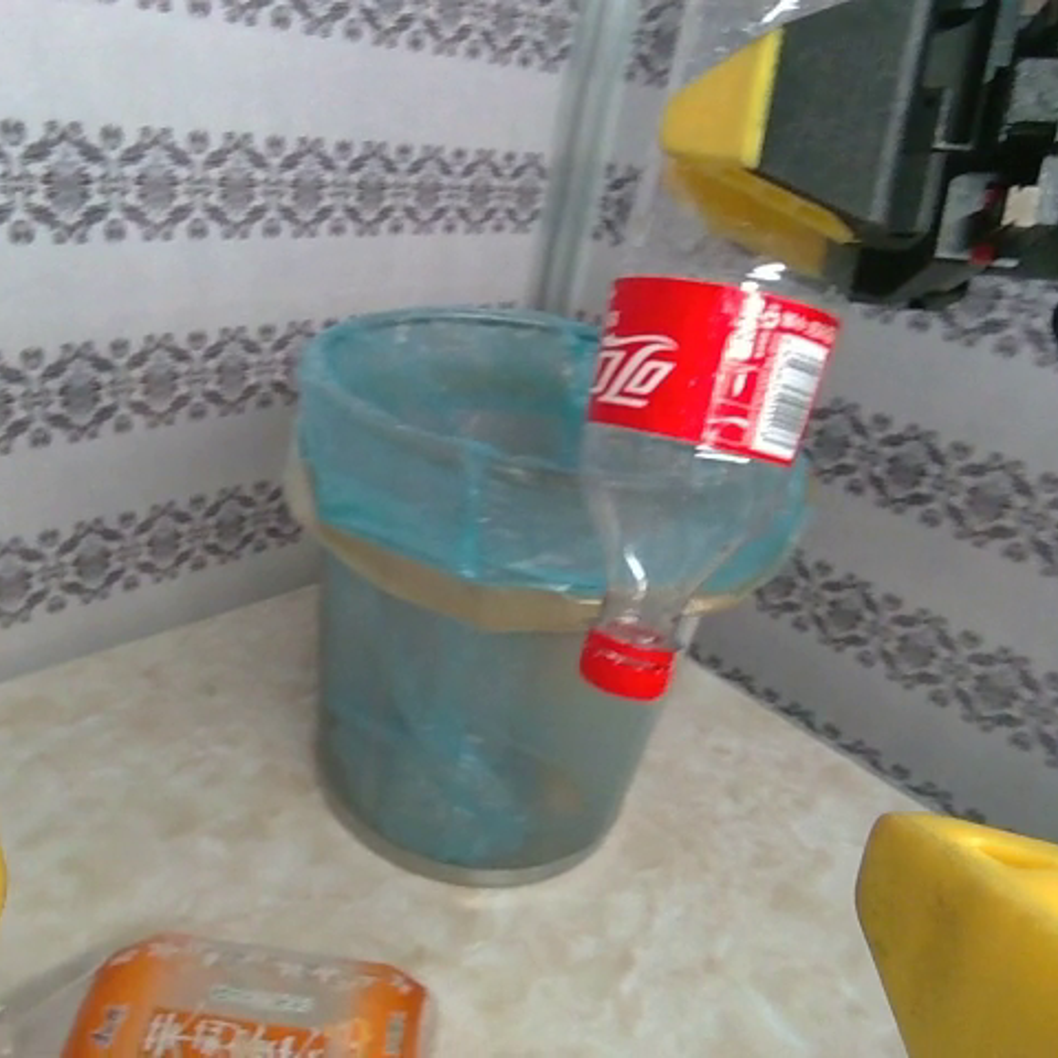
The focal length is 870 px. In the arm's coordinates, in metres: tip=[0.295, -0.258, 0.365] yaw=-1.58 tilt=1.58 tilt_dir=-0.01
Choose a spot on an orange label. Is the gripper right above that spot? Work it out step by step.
Orange label: pixel (170, 997)
Where the gripper would land: below the picture
Offset right in the picture ≈ -0.070 m
Offset up in the picture ≈ 0.165 m
Picture right, in the arm's axes = (cos(yaw), sin(yaw)) = (cos(-1.58), sin(-1.58)) = (-0.009, -1.000)
Picture up, in the arm's axes = (-sin(yaw), cos(yaw)) = (1.000, -0.009)
Move = offset right · picture right + offset up · picture up = -0.070 · (-0.009, -1.000) + 0.165 · (1.000, -0.009) = (0.166, 0.069) m
New position = tip + move = (0.295, -0.258) + (0.166, 0.069) = (0.461, -0.189) m
Distance to move = √(0.166² + 0.069²) = 0.180 m
Lined up (within 0.02 m)? 0.180 ≥ 0.02, so no
